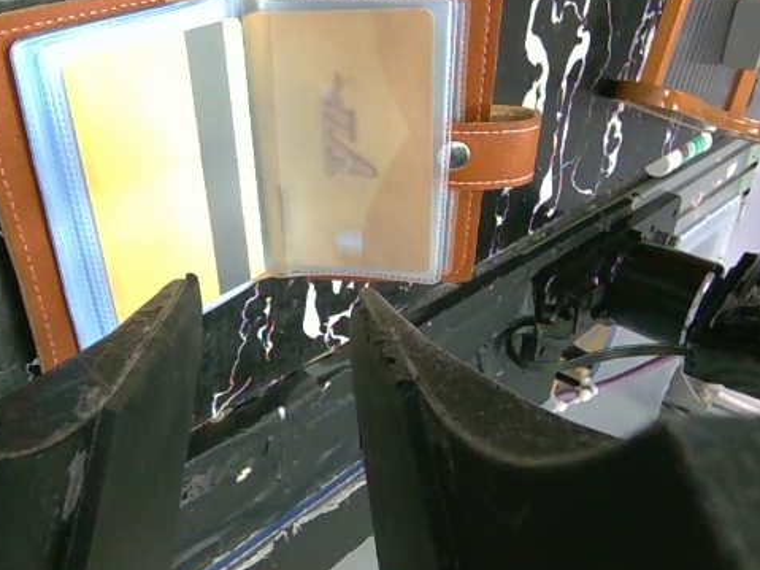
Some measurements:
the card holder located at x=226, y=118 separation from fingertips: 7 cm
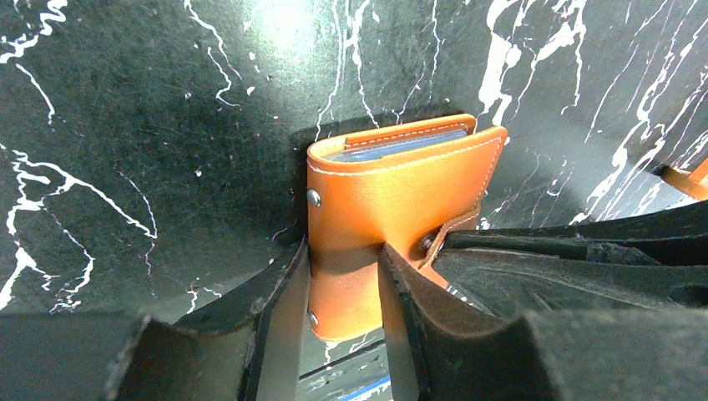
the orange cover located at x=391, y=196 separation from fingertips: 4 cm
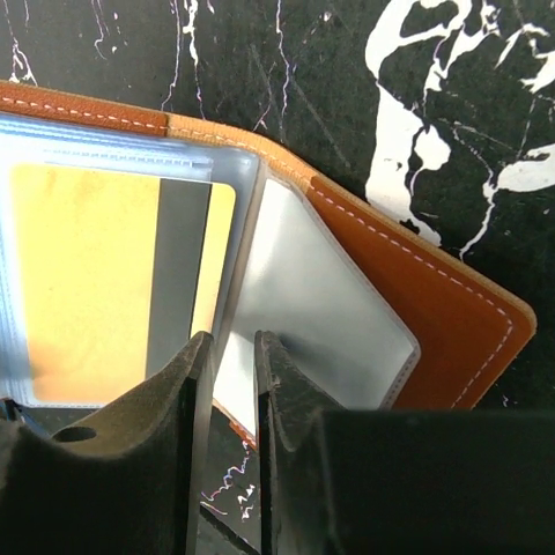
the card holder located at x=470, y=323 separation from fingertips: 7 cm
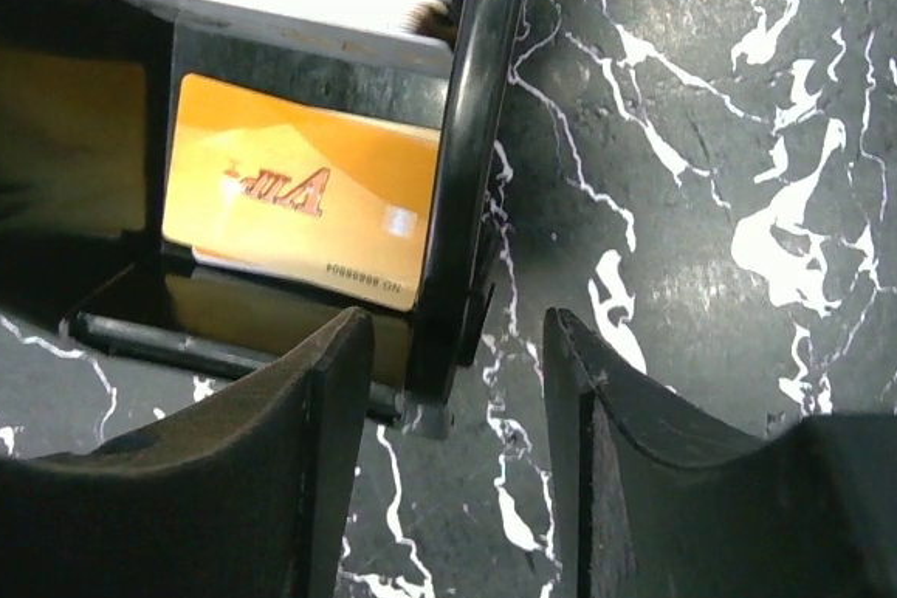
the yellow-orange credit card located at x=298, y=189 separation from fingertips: 8 cm
